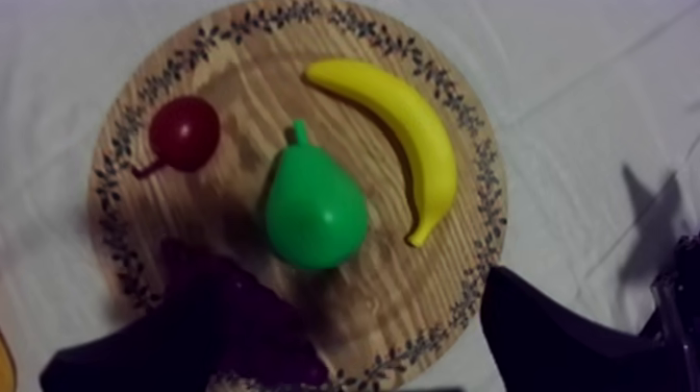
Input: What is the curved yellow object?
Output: A toy banana
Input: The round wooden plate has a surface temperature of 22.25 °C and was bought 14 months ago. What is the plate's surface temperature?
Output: The plate's surface temperature is 22.25 °C.
Input: Give an estimate of the distance between point (299, 152) and the banana located at (401, 130).
Output: 3.1 in
Input: Does the red fruit located at (184, 131) sit beyond the 20 in mark from the camera? Reply YES or NO.
Output: NO
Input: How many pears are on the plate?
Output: There is one pear on the plate.
Input: Of the grapes located at (246, 322) and the banana located at (401, 130), which lies nearer to the camera?
Output: the grapes
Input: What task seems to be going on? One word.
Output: Grasping
